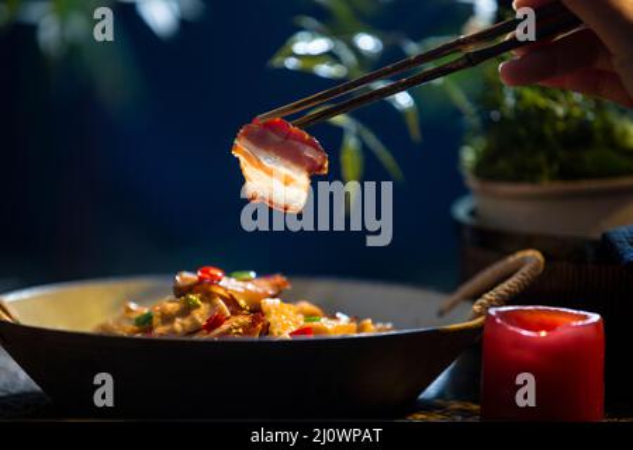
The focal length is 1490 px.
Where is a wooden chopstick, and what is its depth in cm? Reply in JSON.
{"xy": [439, 72], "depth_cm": 81.9}
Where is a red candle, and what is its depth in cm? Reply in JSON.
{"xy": [543, 364], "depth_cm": 81.0}
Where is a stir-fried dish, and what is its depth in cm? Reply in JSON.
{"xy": [232, 311], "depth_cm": 89.5}
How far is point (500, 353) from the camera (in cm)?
82.5
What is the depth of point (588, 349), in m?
0.812
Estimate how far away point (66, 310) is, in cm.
102.1
